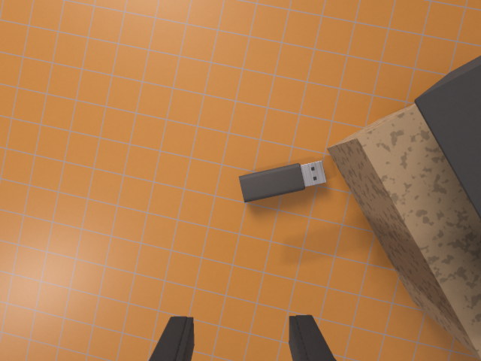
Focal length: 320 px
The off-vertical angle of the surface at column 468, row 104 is 53 degrees.
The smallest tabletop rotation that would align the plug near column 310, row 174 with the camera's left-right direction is 13 degrees.
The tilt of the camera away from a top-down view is 4 degrees.
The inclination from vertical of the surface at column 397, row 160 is 90 degrees.
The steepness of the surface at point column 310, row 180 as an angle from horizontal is 0 degrees.
